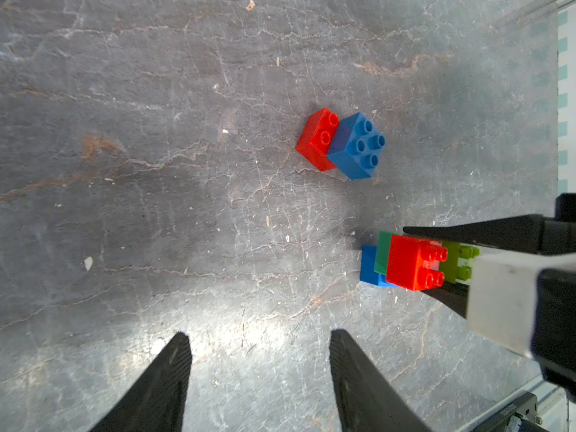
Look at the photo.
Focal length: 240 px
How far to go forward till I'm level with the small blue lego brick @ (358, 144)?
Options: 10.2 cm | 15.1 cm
10.2 cm

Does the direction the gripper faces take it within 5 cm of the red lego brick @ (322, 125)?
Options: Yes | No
No

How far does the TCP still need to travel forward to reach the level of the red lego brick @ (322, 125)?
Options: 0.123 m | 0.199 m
0.123 m

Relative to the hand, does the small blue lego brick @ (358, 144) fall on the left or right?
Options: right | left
right

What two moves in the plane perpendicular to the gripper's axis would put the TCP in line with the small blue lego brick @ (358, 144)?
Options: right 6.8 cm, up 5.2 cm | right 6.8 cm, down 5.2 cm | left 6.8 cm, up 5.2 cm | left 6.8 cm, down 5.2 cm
right 6.8 cm, up 5.2 cm

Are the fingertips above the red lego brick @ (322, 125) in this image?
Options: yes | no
no

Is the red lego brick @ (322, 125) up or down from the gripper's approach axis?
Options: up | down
up

